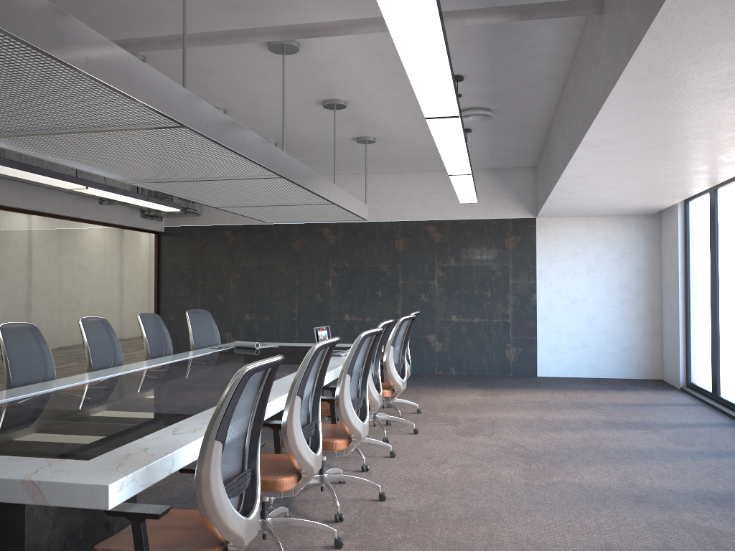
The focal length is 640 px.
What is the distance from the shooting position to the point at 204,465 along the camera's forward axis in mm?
2257

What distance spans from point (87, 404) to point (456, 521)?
7.58ft

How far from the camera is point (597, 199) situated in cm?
805

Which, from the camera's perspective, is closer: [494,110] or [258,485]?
[258,485]

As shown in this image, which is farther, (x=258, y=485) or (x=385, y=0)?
(x=258, y=485)

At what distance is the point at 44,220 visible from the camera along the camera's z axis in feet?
28.2

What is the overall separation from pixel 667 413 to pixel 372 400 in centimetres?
394

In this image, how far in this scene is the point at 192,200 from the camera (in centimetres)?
632

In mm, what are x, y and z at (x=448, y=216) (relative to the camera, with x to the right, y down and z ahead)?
(1331, -976, 10488)

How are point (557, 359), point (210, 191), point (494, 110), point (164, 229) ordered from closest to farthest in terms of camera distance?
point (210, 191)
point (494, 110)
point (557, 359)
point (164, 229)

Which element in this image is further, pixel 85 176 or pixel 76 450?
pixel 85 176

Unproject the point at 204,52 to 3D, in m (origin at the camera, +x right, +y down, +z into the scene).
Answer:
(-1.33, -1.82, 5.20)

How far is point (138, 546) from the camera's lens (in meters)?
2.27

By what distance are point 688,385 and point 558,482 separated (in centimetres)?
505

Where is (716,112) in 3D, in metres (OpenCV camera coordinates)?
(2.23, -1.04, 4.07)

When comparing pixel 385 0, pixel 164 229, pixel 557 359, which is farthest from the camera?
pixel 164 229

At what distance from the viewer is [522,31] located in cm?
478

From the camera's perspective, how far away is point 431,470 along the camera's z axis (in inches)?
196

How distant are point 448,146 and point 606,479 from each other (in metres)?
2.72

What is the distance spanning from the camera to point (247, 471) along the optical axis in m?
2.55

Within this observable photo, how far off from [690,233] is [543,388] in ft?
9.52

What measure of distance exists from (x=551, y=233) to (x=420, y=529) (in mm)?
7253

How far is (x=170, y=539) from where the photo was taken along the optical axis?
2474mm
